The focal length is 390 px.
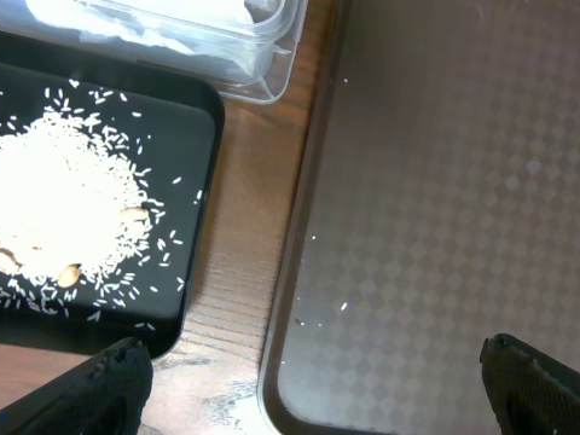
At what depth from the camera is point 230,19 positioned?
199 mm

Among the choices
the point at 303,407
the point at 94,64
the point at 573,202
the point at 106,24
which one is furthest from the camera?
the point at 573,202

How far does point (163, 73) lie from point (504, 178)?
0.277 meters

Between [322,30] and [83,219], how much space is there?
22.7 centimetres

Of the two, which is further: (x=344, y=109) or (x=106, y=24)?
(x=344, y=109)

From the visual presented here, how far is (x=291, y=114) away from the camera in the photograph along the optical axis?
0.994 feet

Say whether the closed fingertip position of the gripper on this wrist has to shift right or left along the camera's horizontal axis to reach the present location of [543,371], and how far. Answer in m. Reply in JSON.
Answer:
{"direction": "right", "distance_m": 0.043}

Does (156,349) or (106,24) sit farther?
(156,349)

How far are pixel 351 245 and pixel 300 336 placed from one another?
0.079 metres

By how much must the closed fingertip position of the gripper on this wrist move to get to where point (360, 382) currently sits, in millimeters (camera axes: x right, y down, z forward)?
(50, 95, 207)

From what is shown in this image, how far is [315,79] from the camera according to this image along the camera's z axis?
1.001 feet

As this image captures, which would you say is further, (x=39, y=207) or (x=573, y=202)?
(x=573, y=202)

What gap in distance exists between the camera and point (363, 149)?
306 millimetres

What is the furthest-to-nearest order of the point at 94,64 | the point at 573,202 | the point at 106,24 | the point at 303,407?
the point at 573,202 > the point at 303,407 > the point at 94,64 > the point at 106,24

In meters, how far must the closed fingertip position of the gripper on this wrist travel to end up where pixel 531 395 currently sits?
0.048

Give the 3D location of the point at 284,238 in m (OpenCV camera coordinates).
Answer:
(-0.004, 0.016, 0.300)

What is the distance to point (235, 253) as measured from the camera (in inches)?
11.68

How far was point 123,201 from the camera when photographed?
11.41 inches

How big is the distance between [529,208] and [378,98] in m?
0.158

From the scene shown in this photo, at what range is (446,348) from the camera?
12.15 inches

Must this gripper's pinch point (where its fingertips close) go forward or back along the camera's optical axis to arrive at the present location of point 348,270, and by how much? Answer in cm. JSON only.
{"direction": "forward", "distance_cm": 20.8}

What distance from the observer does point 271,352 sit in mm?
296

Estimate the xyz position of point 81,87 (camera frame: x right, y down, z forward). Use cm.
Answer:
(-14.9, -9.3, 28.9)

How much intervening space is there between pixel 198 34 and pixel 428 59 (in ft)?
0.613

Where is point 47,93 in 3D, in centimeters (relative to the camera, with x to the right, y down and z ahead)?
(-17.1, -8.8, 28.7)

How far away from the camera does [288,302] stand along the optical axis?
298 mm

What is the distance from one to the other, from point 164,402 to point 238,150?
193mm
